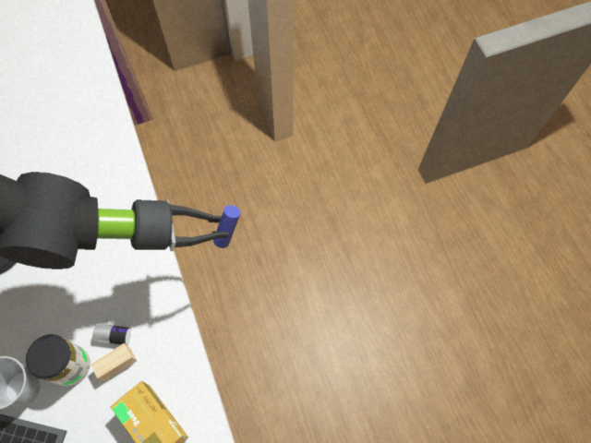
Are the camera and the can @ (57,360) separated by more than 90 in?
no

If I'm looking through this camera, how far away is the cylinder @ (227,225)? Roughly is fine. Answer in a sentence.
It's 37 in away.

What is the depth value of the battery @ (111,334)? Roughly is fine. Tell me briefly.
Somewhere near 42 in.

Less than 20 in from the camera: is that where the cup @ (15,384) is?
no

